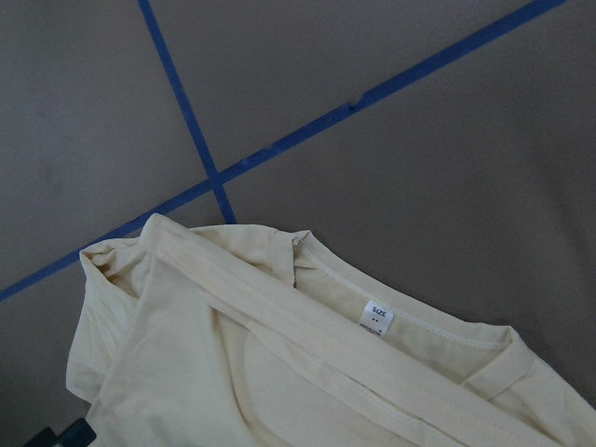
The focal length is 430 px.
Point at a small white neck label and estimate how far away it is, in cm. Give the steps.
Location: (375, 318)
Edge pixels: (363, 312), (389, 325)
Apparent size = sqrt((389 - 363)^2 + (325 - 312)^2) = 29 px
Actual size: about 2.0 cm
Depth = focal length * actual size / apparent size = 430 * 2.0 / 29 = 29.7 cm
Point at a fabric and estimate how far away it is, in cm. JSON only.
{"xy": [220, 335], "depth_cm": 36.1}
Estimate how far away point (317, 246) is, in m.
0.324
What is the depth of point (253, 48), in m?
0.334
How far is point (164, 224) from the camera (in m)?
0.346
